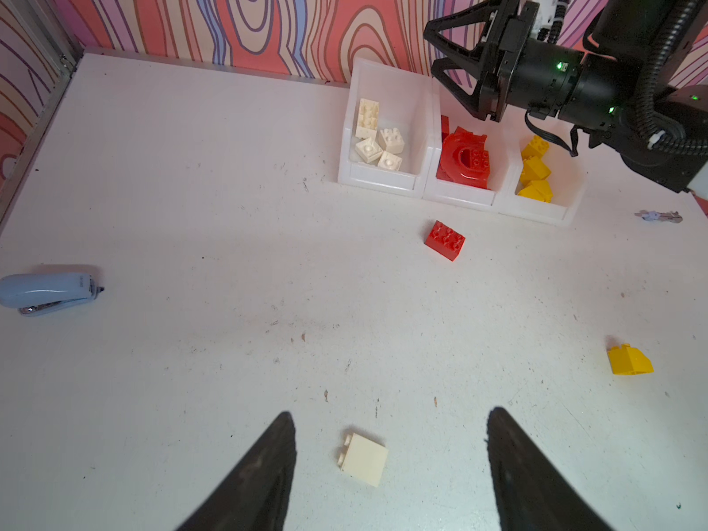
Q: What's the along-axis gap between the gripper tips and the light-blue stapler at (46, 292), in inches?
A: 6 in
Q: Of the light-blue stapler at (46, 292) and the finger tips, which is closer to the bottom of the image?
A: the finger tips
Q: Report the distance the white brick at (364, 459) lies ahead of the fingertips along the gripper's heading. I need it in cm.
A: 11 cm
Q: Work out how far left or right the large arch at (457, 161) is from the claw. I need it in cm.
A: right 11 cm
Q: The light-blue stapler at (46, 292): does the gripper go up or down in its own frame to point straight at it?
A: down
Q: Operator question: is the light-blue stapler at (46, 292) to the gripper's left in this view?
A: yes
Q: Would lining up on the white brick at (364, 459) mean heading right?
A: no
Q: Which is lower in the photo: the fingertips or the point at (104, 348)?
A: the fingertips
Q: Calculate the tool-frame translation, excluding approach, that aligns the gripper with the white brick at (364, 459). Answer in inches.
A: left 1 in, down 8 in
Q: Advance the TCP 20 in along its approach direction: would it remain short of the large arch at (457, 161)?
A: no
